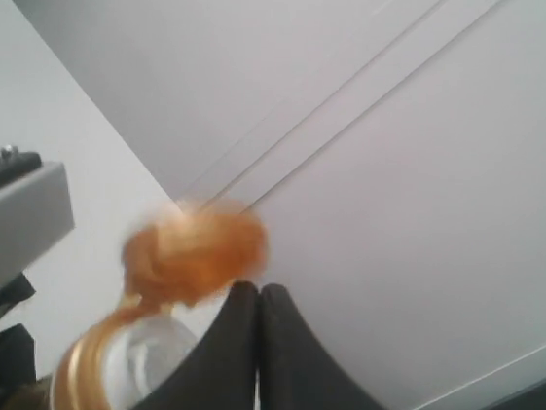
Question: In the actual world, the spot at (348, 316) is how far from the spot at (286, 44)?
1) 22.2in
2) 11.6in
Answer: 1

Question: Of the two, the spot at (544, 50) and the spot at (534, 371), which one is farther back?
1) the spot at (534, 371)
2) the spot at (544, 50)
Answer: 1

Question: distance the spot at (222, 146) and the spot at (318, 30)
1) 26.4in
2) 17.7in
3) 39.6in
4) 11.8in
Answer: 4

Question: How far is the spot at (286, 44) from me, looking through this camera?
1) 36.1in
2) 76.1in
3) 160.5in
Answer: 1

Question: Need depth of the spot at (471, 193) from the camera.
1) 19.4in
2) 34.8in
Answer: 2

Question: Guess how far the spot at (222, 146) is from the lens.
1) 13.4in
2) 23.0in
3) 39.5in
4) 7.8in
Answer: 3

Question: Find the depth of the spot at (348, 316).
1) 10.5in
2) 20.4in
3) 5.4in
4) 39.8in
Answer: 4

